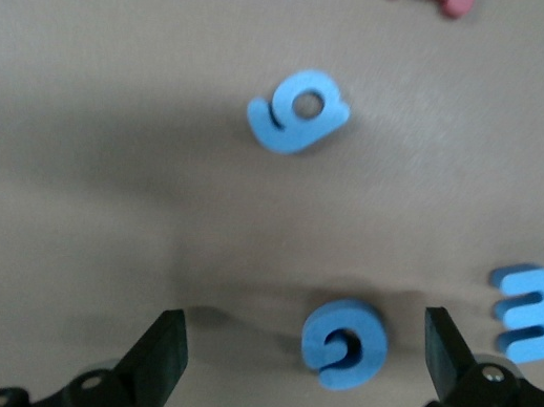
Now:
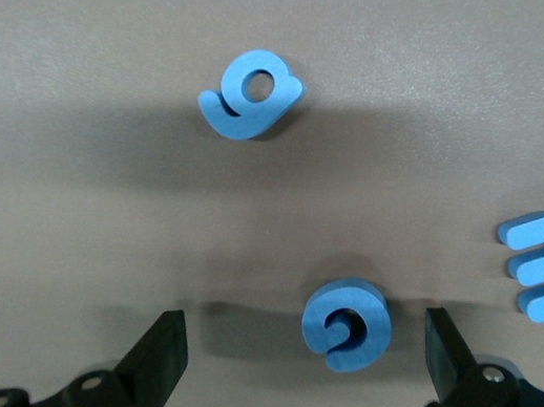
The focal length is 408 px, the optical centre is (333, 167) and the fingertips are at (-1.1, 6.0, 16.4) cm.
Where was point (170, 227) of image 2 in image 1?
[178, 233]
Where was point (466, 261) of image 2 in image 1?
[459, 299]
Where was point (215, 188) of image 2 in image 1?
[238, 196]
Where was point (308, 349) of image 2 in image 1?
[302, 365]
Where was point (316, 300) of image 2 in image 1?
[321, 317]
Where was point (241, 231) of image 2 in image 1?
[255, 242]
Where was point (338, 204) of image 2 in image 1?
[356, 228]
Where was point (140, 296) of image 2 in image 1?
[121, 305]
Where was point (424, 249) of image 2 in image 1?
[424, 282]
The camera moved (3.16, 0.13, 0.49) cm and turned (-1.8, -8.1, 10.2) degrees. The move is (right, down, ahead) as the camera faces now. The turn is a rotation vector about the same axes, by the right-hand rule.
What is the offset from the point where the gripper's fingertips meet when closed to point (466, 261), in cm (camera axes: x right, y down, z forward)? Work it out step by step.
Match in image 1: (459, 299)
Lens distortion: small
Corrected for the turn = (459, 299) rotated by (1.8, 8.1, -10.2) degrees = (546, 262)
Disparity in x = 546 - 466 = 80 px
Pixels from centre = 546 - 333 = 213 px
Depth = (focal length * move right - pixels from centre * move ahead) / disparity = (408 * 3.16 - 213 * 0.49) / 80 = (1289.28 - 104.37) / 80 = 1184.91 / 80 = 14.8 cm
Right of the camera = (x - centre x) * depth / focal length = (466 - 333) * 14.8 / 408 = 4.8 cm
Down from the camera = (y - centre y) * depth / focal length = (261 - 167) * 14.8 / 408 = 3.4 cm
Offset = (right, down, depth) - fingertips = (4.8, 3.4, 14.8) - (-1.1, 6.0, 16.4) = (5.9, -2.6, -1.6) cm
Would closing now pinch that exact spot? no
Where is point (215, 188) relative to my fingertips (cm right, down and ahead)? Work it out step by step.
Match in image 1: (238, 196)
Lens distortion: small
Corrected for the turn = (238, 196) rotated by (1.8, 8.1, -10.2) degrees = (302, 194)
Disparity in x = 302 - 215 = 87 px
Pixels from centre = 302 - 333 = -31 px
Depth = (focal length * move right - pixels from centre * move ahead) / disparity = (408 * 3.16 - (-31) * 0.49) / 87 = (1289.28 - (-15.19)) / 87 = 1304.47 / 87 = 15.0 cm
Right of the camera = (x - centre x) * depth / focal length = (215 - 333) * 15.0 / 408 = -4.3 cm
Down from the camera = (y - centre y) * depth / focal length = (188 - 167) * 15.0 / 408 = 0.8 cm
Offset = (right, down, depth) - fingertips = (-4.3, 0.8, 15.0) - (-1.1, 6.0, 16.4) = (-3.2, -5.2, -1.4) cm
Would closing now pinch that exact spot? no
